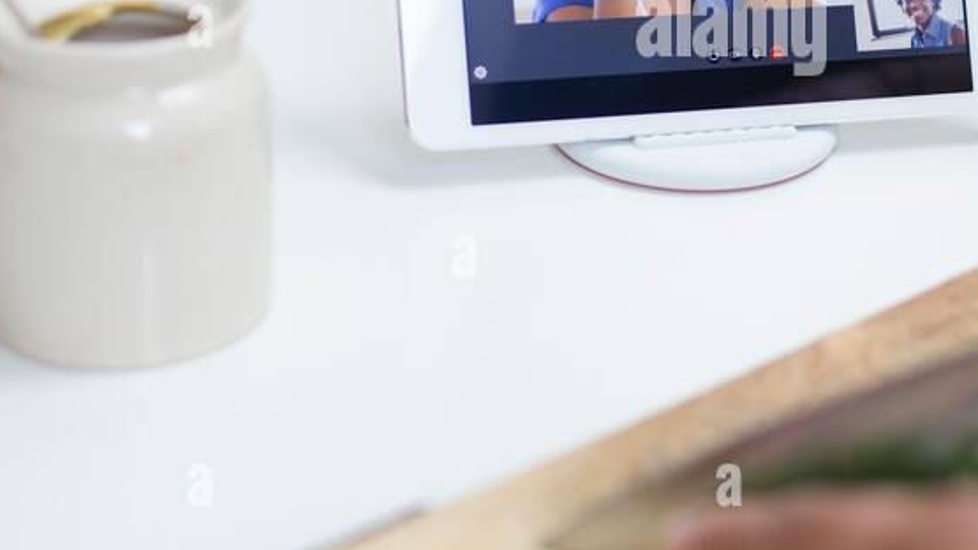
dist the tablet stand at (x=707, y=157) to the white ceramic jar at (x=120, y=177) - 21.5 centimetres
the white ceramic jar at (x=120, y=177) distance from lens - 82.8 centimetres
distance camera to the tablet stand at (x=707, y=157) - 97.5 centimetres
straight-line distance the surface at (x=533, y=289) to the surface at (x=187, y=438) - 12.4 centimetres
real distance the surface at (x=462, y=272) to the surface at (x=589, y=237) - 4.4 centimetres
the surface at (x=462, y=272) depth estimate - 92.4 centimetres
depth reading for the surface at (x=589, y=237) - 94.5 centimetres
